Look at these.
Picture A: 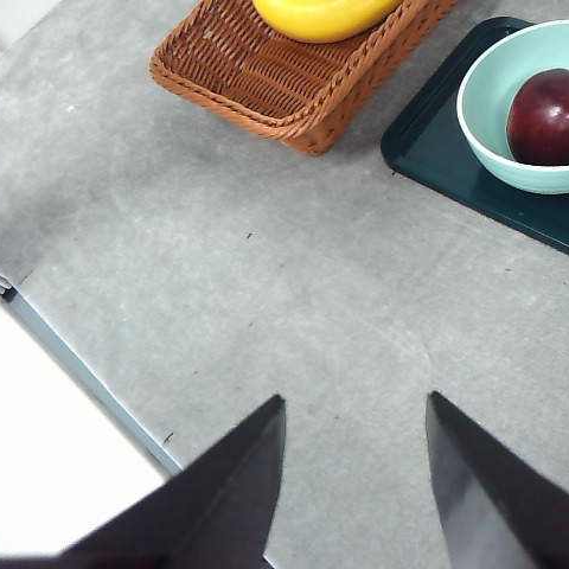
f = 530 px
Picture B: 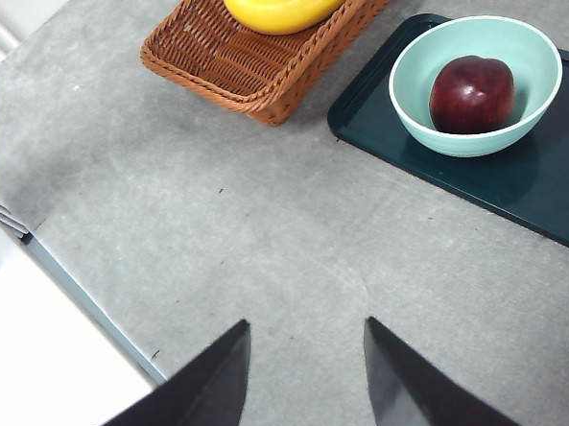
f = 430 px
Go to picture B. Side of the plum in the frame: right.
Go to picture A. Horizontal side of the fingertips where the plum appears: right
